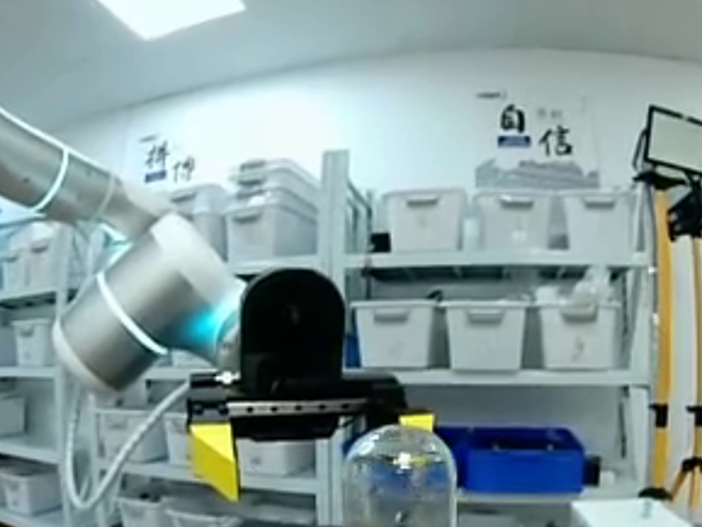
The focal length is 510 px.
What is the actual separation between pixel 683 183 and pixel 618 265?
394mm

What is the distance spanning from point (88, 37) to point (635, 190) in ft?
8.844

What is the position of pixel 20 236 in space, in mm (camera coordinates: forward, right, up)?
(2525, -1900, 258)

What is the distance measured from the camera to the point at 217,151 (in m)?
2.804

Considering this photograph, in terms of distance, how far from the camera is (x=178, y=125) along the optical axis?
2930mm

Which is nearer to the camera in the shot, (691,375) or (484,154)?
(691,375)

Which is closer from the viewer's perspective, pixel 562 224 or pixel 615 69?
pixel 562 224

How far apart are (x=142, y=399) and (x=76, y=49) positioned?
2008 mm

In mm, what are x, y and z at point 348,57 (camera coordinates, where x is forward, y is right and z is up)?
(2694, -35, 1155)

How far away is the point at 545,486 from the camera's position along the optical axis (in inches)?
58.58

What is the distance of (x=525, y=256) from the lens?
5.628ft

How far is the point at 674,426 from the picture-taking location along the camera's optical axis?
1.863 meters

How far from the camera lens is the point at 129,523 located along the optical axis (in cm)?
201.9

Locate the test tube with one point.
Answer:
(399,491)

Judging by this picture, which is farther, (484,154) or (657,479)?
(484,154)

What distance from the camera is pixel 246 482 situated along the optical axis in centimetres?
182.2

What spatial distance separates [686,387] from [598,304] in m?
0.852

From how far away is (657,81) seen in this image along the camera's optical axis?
7.379 ft
